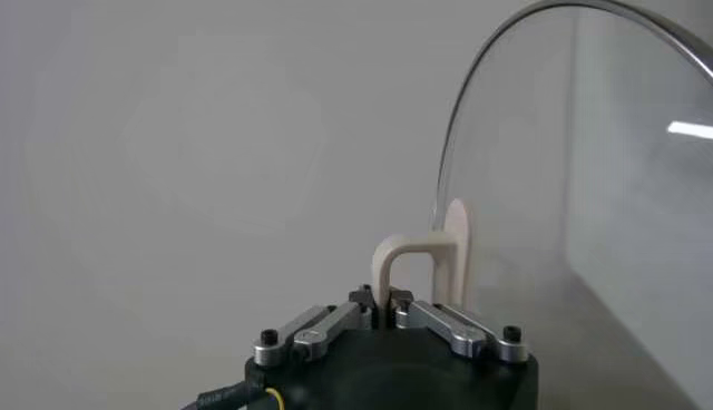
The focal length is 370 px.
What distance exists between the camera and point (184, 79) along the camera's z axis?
23.52 inches

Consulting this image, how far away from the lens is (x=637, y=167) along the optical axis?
1.330ft

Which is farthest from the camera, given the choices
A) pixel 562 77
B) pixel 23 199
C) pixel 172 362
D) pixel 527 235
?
pixel 172 362

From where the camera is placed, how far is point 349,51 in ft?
1.83

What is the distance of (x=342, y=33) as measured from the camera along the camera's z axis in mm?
551

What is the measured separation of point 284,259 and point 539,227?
46.0 centimetres

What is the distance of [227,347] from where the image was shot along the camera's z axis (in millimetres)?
784

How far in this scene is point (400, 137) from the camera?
23.42 inches

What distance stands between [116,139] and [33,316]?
50.2 cm

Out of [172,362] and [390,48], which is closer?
[390,48]

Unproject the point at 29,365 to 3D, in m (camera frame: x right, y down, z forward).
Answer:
(-0.794, 0.378, 0.872)

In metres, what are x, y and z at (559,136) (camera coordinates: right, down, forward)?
(0.311, -0.112, 0.566)

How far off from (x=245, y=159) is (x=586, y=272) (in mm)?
577

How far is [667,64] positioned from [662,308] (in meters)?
0.25

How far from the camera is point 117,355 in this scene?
823 mm

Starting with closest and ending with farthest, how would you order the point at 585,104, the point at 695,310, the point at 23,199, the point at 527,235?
the point at 695,310
the point at 585,104
the point at 527,235
the point at 23,199

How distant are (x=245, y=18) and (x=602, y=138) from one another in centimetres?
53.6

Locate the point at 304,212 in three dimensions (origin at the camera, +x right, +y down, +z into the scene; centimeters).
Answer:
(-9.9, 0.7, 65.7)

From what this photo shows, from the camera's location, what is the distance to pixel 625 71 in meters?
0.41

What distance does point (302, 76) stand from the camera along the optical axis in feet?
1.90

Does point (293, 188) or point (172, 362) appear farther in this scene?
point (172, 362)

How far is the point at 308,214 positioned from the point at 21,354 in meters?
0.81
